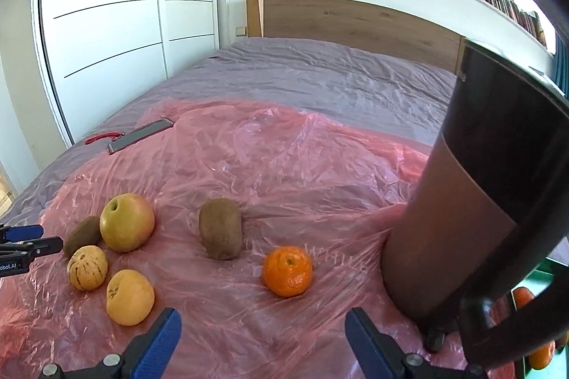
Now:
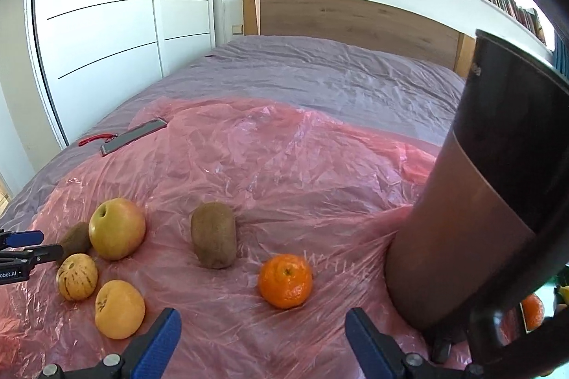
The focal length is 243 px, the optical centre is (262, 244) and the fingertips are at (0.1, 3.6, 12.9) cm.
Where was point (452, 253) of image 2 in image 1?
[441, 246]
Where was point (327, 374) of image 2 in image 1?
[326, 357]
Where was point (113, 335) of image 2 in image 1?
[123, 322]
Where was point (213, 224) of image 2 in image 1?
[220, 219]
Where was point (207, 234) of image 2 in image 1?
[214, 228]
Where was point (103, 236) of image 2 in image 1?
[114, 229]
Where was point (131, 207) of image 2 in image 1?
[142, 202]
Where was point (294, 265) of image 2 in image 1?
[295, 256]
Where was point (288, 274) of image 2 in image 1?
[290, 264]
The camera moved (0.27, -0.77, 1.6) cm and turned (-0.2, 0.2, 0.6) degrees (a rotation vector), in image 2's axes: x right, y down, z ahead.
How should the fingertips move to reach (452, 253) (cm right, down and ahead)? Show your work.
In image 1: (441, 246)
Lens distortion: too large to triangulate
Estimated depth ≈ 12.5 cm
Right of the camera ≈ 12.6 cm
Down from the camera ≈ 0.6 cm
Offset = (right, down, depth) − fingertips = (12.6, 0.6, 12.5) − (0.1, 3.6, 12.9) = (12.5, -3.0, -0.4) cm
If I closed now, would that point be between the fingertips? no
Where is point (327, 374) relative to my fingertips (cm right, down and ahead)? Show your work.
In image 1: (326, 357)
Lens distortion: too large to triangulate
Estimated depth ≈ 15.0 cm
Right of the camera ≈ 4.6 cm
Down from the camera ≈ 9.2 cm
Offset = (right, down, depth) − fingertips = (4.6, 9.2, 15.0) − (0.1, 3.6, 12.9) = (4.5, 5.6, 2.1) cm
If I closed now, would that point be between the fingertips? no
